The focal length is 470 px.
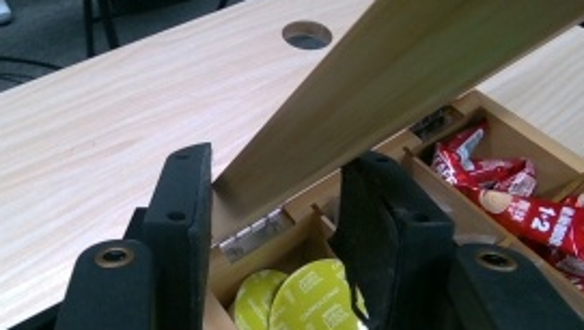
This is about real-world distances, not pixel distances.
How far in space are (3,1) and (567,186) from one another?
5.669 feet

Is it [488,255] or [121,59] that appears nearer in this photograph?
[488,255]

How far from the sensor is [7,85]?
1.258 meters

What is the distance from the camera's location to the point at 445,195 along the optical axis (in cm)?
26.0

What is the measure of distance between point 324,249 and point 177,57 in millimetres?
259

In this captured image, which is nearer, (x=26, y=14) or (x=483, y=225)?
(x=483, y=225)

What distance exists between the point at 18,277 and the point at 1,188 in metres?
0.075

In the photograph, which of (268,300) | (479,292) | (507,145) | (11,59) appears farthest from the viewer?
(11,59)

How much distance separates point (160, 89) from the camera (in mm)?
393

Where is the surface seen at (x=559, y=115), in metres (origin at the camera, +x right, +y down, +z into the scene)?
(0.225, -0.042, 0.423)

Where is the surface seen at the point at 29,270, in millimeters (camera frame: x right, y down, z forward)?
(-163, 66, 273)

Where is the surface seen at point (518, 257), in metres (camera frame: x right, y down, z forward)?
(0.033, 0.014, 0.073)

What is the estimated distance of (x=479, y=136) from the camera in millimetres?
297

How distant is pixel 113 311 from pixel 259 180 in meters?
0.046

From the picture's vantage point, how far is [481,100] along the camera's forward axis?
308 mm

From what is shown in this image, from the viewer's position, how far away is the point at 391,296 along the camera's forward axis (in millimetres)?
81

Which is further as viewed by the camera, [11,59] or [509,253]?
[11,59]

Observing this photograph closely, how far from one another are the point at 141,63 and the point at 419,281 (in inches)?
15.15

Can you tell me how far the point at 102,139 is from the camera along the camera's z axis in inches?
13.71

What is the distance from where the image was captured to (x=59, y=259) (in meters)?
0.280

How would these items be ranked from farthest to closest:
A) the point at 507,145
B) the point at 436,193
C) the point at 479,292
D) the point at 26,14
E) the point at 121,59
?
1. the point at 26,14
2. the point at 121,59
3. the point at 507,145
4. the point at 436,193
5. the point at 479,292

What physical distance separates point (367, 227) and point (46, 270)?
0.830 ft

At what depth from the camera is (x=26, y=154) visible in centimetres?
33.1
